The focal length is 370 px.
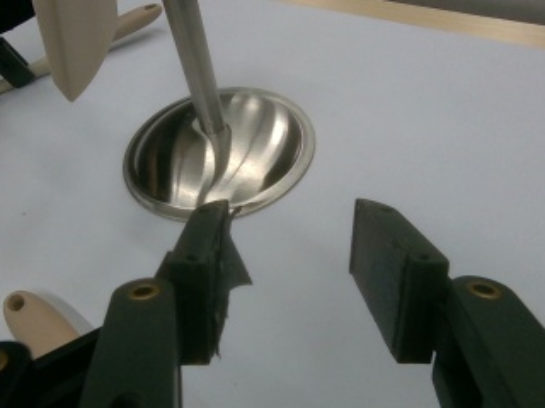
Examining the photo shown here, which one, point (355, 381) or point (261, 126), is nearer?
point (355, 381)

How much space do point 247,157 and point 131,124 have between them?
0.119m

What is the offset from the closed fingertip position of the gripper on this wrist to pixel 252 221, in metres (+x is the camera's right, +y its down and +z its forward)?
(-0.018, 0.005, 0.133)

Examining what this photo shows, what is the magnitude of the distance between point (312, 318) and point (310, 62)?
0.252m

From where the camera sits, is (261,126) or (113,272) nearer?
(113,272)

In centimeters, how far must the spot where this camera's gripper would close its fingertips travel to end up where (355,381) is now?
11.0

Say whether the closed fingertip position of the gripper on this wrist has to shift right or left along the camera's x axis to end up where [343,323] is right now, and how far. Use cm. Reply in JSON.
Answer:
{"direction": "right", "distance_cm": 3.3}

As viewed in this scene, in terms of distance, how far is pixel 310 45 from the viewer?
1.231 feet

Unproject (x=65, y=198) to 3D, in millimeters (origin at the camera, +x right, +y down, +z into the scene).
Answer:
(-156, -4, 272)

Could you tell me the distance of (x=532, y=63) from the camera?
12.75 inches

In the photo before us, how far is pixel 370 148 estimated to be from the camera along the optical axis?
279mm

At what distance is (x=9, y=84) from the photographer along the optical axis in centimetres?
37.1

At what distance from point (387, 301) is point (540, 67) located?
341mm

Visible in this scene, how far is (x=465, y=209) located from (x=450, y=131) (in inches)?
2.91

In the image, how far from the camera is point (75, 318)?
0.211 m

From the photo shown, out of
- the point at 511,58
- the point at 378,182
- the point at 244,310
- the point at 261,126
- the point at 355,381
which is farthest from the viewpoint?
the point at 511,58

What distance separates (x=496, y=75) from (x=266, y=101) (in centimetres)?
19.5

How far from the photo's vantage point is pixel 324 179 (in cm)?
26.3

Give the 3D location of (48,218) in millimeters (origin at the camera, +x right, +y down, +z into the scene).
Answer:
(-162, 11, 261)

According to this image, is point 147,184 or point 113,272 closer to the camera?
point 113,272

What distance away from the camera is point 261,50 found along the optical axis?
37.7 centimetres

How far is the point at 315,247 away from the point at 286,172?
2.46 inches

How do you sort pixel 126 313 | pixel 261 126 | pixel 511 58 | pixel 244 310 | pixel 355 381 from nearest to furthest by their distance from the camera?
pixel 126 313
pixel 355 381
pixel 244 310
pixel 261 126
pixel 511 58

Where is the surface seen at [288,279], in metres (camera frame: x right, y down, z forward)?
(0.009, 0.044, 0.217)

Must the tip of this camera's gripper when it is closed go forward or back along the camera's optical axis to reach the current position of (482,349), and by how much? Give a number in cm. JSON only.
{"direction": "back", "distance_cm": 5.6}

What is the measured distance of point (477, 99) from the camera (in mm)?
302

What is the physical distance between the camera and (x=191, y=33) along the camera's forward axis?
0.210m
